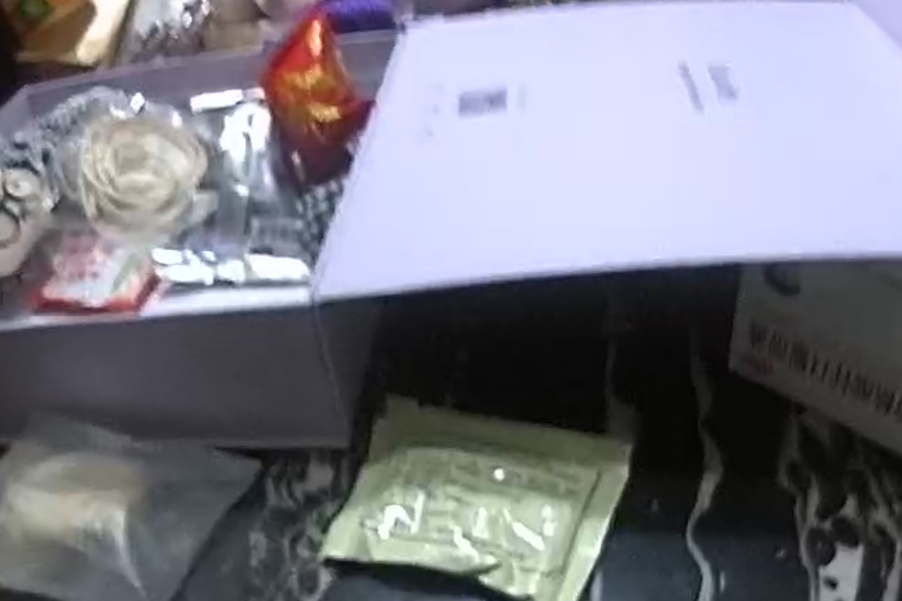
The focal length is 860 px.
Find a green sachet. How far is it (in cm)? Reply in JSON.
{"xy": [483, 514], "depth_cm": 24.1}
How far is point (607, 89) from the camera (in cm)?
28.9
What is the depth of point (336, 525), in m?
0.253
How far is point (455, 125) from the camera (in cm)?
29.3
